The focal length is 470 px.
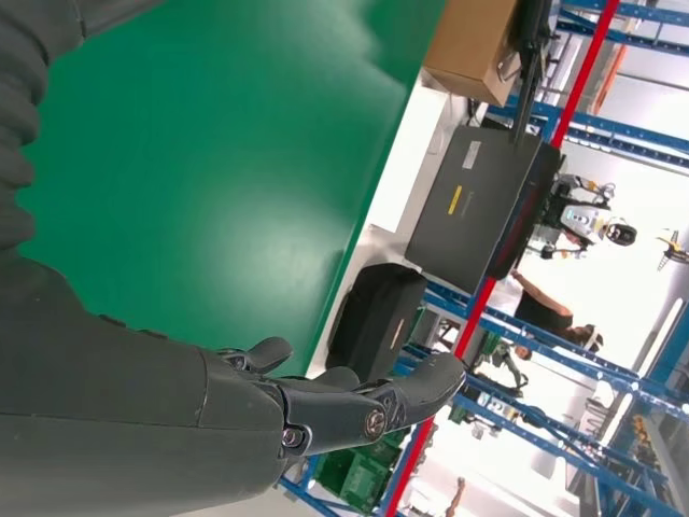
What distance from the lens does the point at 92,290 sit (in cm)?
41.4

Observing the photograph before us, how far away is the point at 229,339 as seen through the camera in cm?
63.7

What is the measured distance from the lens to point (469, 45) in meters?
0.76

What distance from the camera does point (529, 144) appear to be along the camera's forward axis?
3.122 feet
